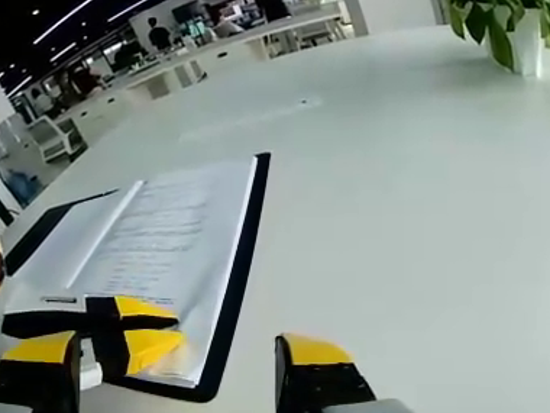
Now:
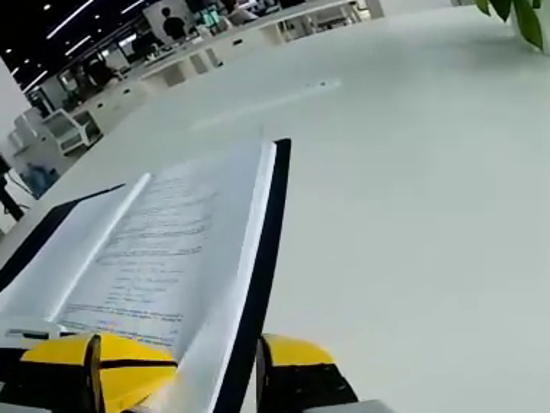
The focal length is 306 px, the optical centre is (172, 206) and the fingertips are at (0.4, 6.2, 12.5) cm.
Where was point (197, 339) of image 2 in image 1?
[188, 319]
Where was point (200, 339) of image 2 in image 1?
[190, 319]
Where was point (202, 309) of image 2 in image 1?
[191, 296]
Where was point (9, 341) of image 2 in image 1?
[48, 305]
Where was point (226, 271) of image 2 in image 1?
[212, 267]
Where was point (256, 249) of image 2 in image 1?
[236, 248]
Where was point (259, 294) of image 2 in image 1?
[237, 285]
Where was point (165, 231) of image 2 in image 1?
[158, 231]
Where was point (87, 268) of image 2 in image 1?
[88, 261]
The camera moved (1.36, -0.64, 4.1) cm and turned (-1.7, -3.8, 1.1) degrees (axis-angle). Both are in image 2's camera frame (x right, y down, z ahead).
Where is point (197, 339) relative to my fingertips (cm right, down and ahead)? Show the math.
In image 1: (188, 319)
Lens distortion: too large to triangulate
Estimated depth: about 17.5 cm
Right of the camera: about 1.5 cm
Down from the camera: about 8.2 cm
From the fingertips = (right, down, depth) - fingertips = (1.5, 8.2, 17.5) - (0.4, 6.2, 12.5) = (1.1, 2.0, 5.0) cm
Is that point where the fingertips would close? no
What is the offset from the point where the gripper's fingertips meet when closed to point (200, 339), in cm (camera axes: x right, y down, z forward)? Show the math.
In image 1: (190, 319)
Lens distortion: too large to triangulate
Estimated depth: about 17.4 cm
Right of the camera: about 1.7 cm
Down from the camera: about 8.1 cm
From the fingertips = (right, down, depth) - fingertips = (1.7, 8.1, 17.4) - (0.4, 6.2, 12.5) = (1.3, 1.9, 4.9) cm
Is that point where the fingertips would close? no
